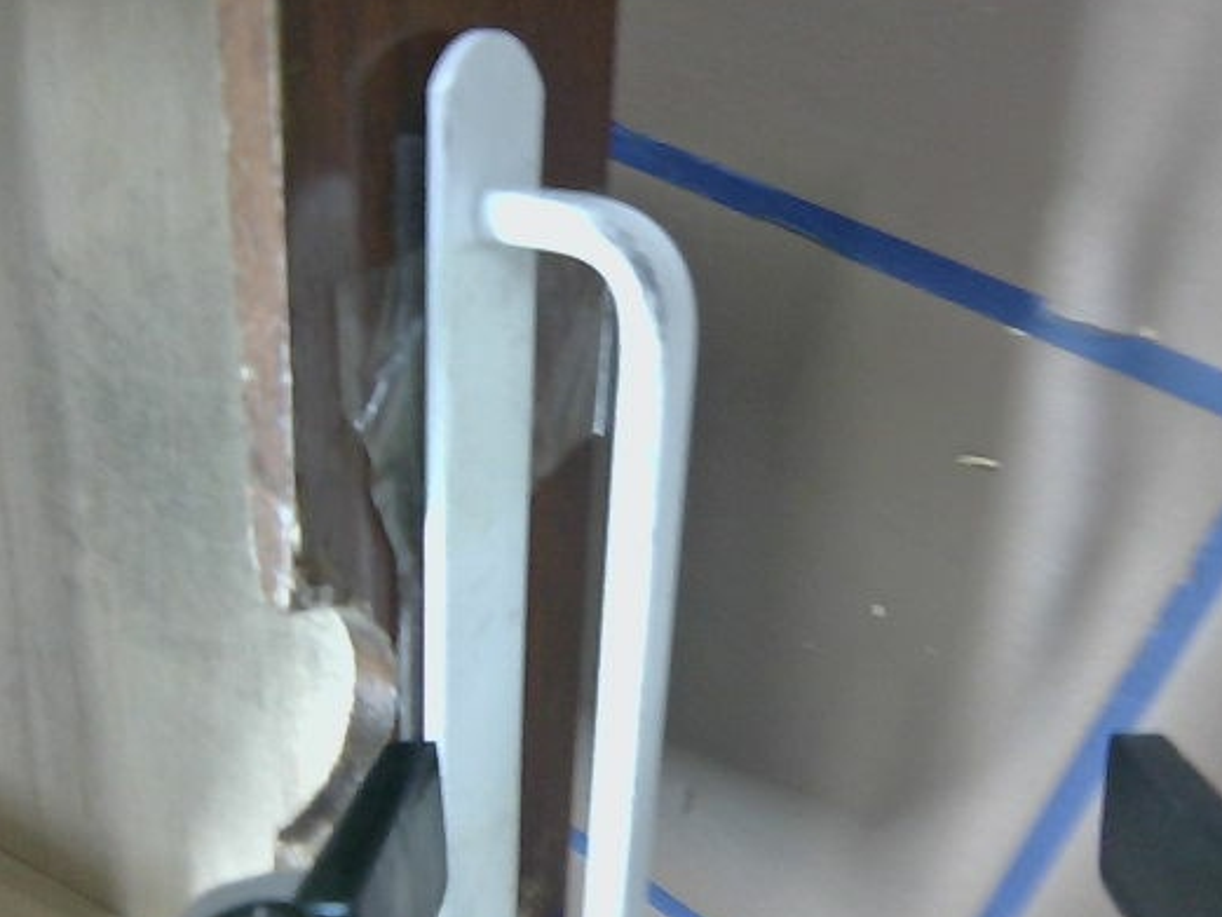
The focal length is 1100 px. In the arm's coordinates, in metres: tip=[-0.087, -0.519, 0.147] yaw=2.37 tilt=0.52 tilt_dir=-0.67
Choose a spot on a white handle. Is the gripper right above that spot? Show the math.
White handle: pixel (650, 636)
Going straight down, the gripper lands at: (1030, 512)
Gap right in the image ~ -0.020 m
Gap up in the image ~ 0.015 m (measured parallel to the ground, though from here the point appears below the landing spot)
Image right, in the arm's axes = (cos(yaw), sin(yaw)) = (cos(2.37), sin(2.37)) = (-0.717, 0.697)
Image up, in the arm's axes = (-sin(yaw), cos(yaw)) = (-0.697, -0.717)
Move = gap right * image right + gap up * image up = -0.020 * (-0.717, 0.697) + 0.015 * (-0.697, -0.717) = (0.004, -0.025) m
Target = tip + move = (-0.087, -0.519) + (0.004, -0.025) = (-0.083, -0.544) m
Distance to move = sqrt(0.004**2 + (-0.025)**2) = 0.025 m
Lined up (within 0.02 m)? 0.025 >= 0.02, so no
